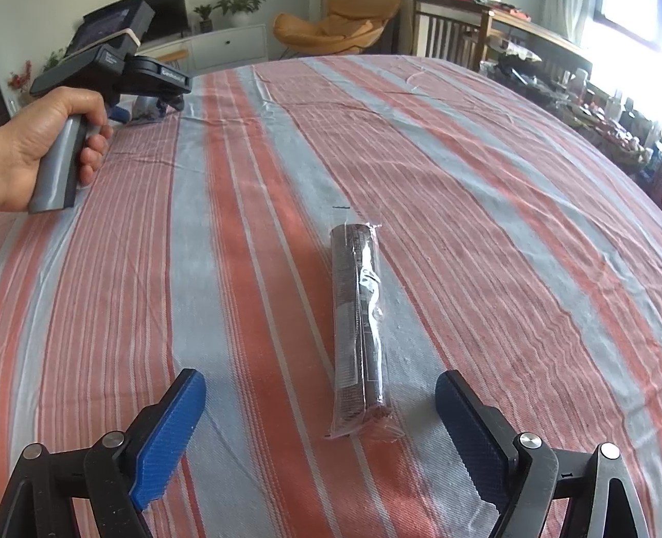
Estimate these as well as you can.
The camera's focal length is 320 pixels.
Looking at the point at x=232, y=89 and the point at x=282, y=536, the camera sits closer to the point at x=282, y=536.
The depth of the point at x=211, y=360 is 12cm.
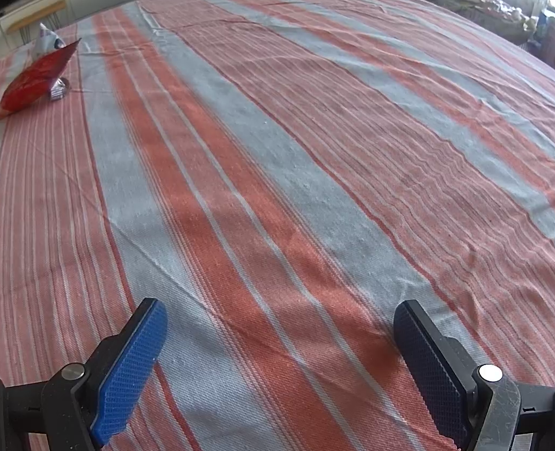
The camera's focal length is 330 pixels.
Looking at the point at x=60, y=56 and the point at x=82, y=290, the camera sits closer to the point at x=82, y=290.
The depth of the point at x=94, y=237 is 14cm.
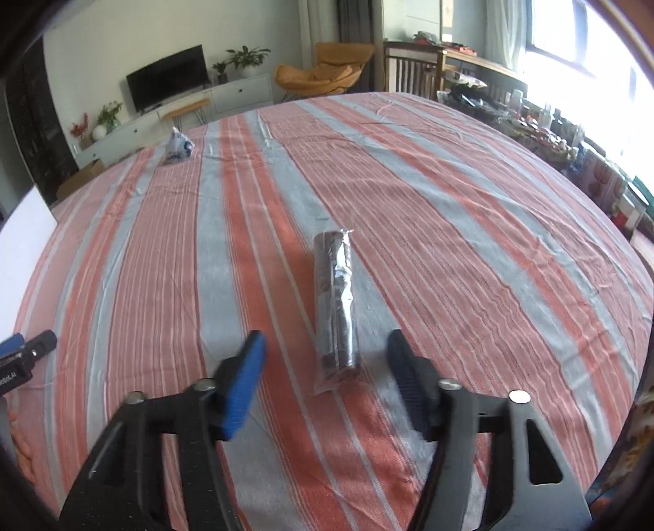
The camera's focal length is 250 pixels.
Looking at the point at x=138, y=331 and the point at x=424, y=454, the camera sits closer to the point at x=424, y=454.
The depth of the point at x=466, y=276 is 15cm.
